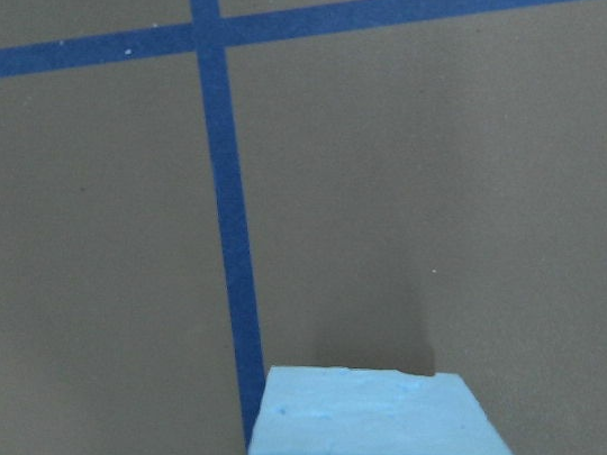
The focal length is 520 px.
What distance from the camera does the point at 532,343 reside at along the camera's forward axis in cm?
18.0

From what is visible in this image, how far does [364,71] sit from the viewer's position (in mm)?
180

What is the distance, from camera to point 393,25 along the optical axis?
179mm

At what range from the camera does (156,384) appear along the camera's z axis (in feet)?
0.617

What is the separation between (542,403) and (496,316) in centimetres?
3.6

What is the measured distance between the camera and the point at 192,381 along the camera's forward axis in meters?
0.187

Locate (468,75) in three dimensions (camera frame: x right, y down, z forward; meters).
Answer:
(0.057, -0.052, 0.178)

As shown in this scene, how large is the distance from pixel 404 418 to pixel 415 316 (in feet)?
0.204

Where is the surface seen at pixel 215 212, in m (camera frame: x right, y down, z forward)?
(-0.031, -0.005, 0.185)

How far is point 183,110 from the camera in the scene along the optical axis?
0.605 feet

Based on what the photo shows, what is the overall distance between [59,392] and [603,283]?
0.198 m

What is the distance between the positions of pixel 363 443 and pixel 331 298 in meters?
0.076

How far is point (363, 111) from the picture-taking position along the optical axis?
181 millimetres

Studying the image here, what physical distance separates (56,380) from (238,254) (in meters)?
0.081

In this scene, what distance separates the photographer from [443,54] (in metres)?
0.179

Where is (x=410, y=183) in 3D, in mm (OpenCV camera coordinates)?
(38, -15, 181)

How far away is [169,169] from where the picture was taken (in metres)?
0.185
